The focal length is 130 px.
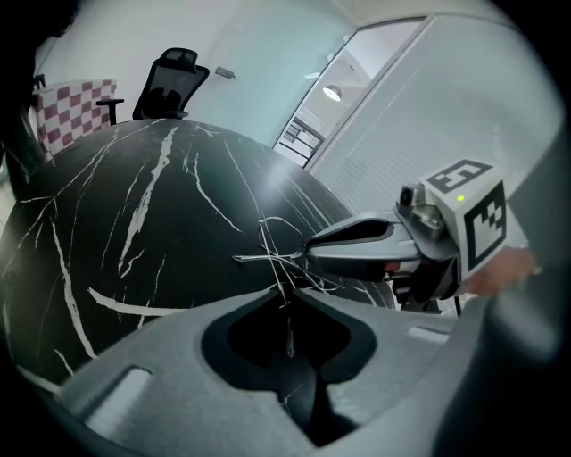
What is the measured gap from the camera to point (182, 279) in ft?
0.313

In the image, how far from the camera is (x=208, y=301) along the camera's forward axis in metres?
0.097

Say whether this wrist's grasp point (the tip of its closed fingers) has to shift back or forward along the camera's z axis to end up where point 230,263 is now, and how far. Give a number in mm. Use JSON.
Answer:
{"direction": "forward", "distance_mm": 21}

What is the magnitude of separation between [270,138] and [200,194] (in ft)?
5.382

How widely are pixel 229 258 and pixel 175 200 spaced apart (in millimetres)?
101

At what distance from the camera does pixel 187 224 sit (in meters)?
0.131

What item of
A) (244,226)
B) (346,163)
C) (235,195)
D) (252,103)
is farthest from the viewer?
(252,103)

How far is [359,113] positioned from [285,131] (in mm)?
1085

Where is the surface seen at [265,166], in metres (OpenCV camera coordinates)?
(-0.050, -0.163, 0.361)

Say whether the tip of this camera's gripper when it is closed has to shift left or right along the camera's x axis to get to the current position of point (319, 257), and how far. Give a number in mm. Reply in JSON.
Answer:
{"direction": "right", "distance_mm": 27}

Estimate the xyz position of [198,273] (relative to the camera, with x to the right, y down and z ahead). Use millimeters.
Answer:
(-77, 45, 107)

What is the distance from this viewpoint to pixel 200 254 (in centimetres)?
11.9

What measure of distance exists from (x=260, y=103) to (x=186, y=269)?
168.3 centimetres

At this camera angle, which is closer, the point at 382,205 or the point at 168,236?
the point at 168,236

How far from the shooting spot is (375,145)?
0.503 m

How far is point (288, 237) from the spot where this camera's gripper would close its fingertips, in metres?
0.103

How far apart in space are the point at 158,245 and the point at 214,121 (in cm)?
163.2

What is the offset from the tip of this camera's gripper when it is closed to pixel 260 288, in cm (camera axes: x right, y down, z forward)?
(-3.1, 1.3, 2.0)

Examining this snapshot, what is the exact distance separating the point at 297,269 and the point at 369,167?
1.970 ft

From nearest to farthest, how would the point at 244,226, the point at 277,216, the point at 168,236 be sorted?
the point at 168,236 → the point at 244,226 → the point at 277,216

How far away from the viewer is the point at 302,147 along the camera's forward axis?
1883 millimetres

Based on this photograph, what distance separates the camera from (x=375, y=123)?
0.502m

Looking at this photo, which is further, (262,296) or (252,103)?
(252,103)

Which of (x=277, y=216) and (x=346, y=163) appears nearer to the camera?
(x=277, y=216)

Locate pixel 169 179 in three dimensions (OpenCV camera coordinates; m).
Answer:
(-0.162, -0.063, 0.152)

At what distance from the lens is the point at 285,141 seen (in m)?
1.755

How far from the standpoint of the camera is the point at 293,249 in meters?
0.196
